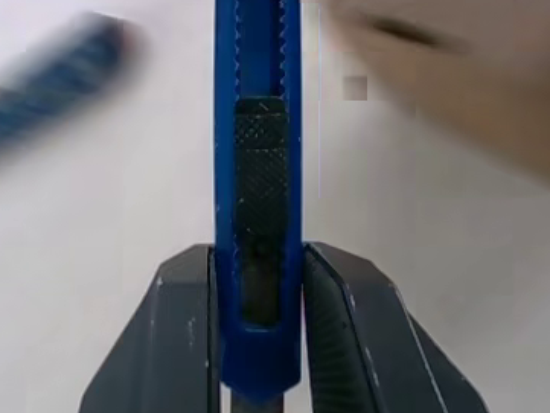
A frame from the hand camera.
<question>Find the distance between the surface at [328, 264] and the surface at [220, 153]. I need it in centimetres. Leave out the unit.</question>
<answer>2.4</answer>
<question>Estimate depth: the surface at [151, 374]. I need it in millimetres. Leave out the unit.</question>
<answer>63</answer>
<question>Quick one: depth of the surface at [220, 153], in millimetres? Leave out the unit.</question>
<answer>94</answer>
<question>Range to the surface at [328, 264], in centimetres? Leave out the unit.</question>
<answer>8.5</answer>
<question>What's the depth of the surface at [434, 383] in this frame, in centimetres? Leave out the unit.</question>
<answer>6.6</answer>
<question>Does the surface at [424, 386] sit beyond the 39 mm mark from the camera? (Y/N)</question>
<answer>Y</answer>
